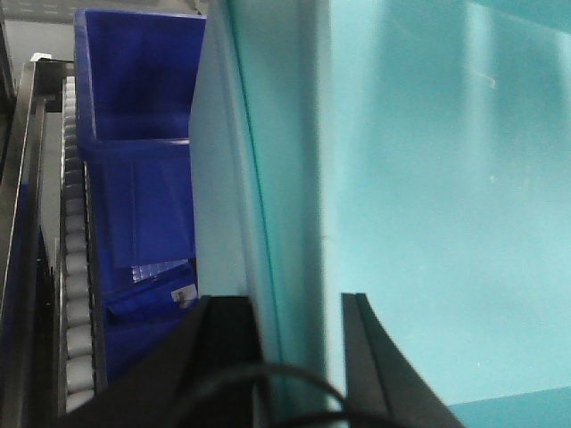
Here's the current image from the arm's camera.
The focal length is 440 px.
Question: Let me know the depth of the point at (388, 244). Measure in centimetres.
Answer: 20.6 centimetres

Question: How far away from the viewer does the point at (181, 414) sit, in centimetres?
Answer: 6.5 centimetres

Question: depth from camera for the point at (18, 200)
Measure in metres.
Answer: 0.468 metres

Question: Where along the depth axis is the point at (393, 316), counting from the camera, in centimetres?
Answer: 20.1 centimetres

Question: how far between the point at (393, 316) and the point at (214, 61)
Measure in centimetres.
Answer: 13.4 centimetres

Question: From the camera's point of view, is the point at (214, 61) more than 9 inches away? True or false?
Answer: False

